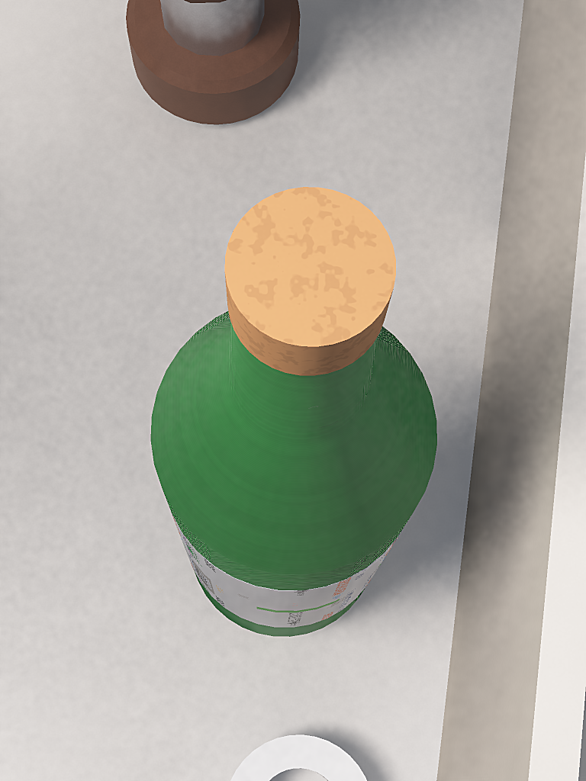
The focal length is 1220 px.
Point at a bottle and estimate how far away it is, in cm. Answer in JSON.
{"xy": [295, 419], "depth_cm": 25.4}
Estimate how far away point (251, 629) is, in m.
0.486
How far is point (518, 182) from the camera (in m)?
0.502
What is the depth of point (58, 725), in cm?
48.0
